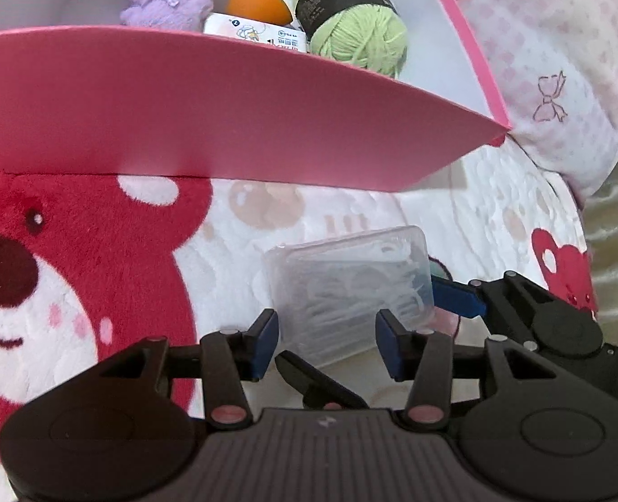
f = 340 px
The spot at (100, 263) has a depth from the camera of 15 centimeters.
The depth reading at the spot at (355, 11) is 19 centimeters.
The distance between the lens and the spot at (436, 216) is 26 centimeters.
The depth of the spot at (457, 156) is 19 centimeters.
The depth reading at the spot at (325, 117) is 14 centimeters.
